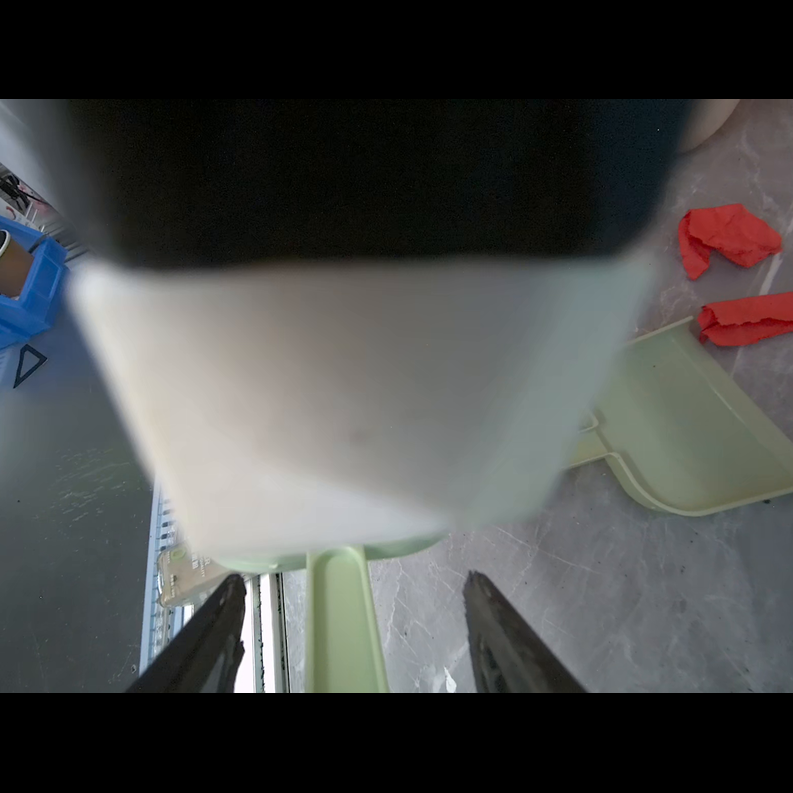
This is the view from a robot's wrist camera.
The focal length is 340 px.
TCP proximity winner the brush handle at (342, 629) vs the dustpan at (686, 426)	The brush handle.
